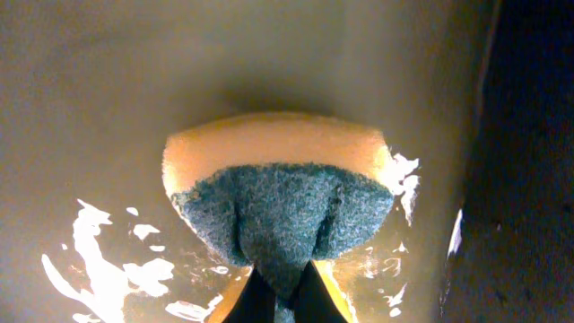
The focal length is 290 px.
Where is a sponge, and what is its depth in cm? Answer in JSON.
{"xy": [280, 196], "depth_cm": 7.1}
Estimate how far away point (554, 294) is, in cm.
6.3
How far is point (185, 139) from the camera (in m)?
0.079
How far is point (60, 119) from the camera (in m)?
0.077
